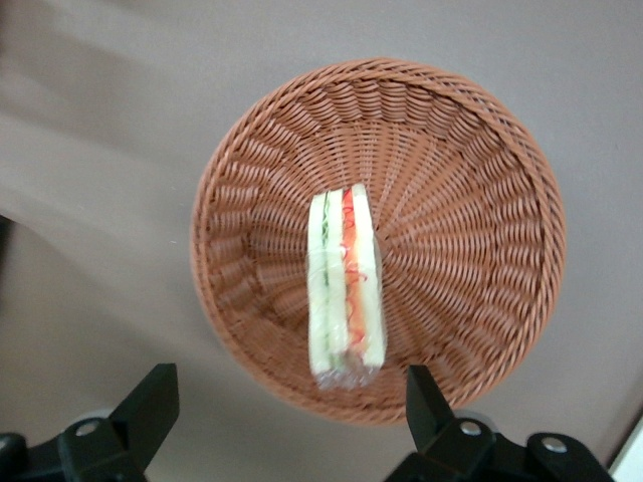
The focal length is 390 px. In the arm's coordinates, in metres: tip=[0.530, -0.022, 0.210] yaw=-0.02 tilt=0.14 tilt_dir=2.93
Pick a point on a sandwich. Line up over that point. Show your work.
Sandwich: at (344, 285)
Spot straight below the gripper: (326, 301)
Gap right in the picture ≈ 0.012 m
Gap up in the picture ≈ 0.009 m
Picture right, in the arm's axes = (cos(yaw), sin(yaw)) = (cos(-0.02), sin(-0.02)) = (1.000, -0.020)
Picture up, in the arm's axes = (-sin(yaw), cos(yaw)) = (0.020, 1.000)
Move = gap right × picture right + gap up × picture up = 0.012 × (1.000, -0.020) + 0.009 × (0.020, 1.000) = (0.012, 0.009) m
Target = tip + move = (0.530, -0.022) + (0.012, 0.009) = (0.542, -0.013) m
Length of the move = √(0.012² + 0.009²) = 0.015 m
Lined up before the move (within 0.02 m)? 0.015 < 0.02, so yes
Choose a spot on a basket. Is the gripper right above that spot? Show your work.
Basket: at (472, 201)
Spot straight below the gripper: (326, 301)
Gap right in the picture ≈ 0.115 m
Gap up in the picture ≈ 0.065 m
Picture right, in the arm's axes = (cos(yaw), sin(yaw)) = (cos(-0.02), sin(-0.02)) = (1.000, -0.020)
Picture up, in the arm's axes = (-sin(yaw), cos(yaw)) = (0.020, 1.000)
Move = gap right × picture right + gap up × picture up = 0.115 × (1.000, -0.020) + 0.065 × (0.020, 1.000) = (0.116, 0.063) m
Target = tip + move = (0.530, -0.022) + (0.116, 0.063) = (0.646, 0.041) m
Length of the move = √(0.116² + 0.063²) = 0.132 m
Lined up (within 0.02 m)? 0.132 ≥ 0.02, so no
